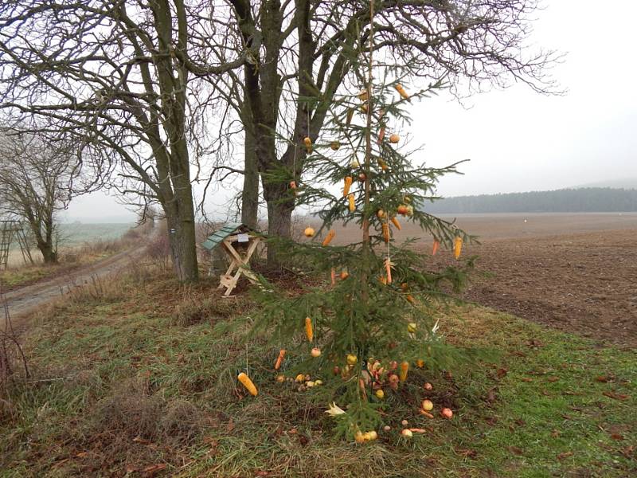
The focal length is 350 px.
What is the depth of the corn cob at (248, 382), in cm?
303.1
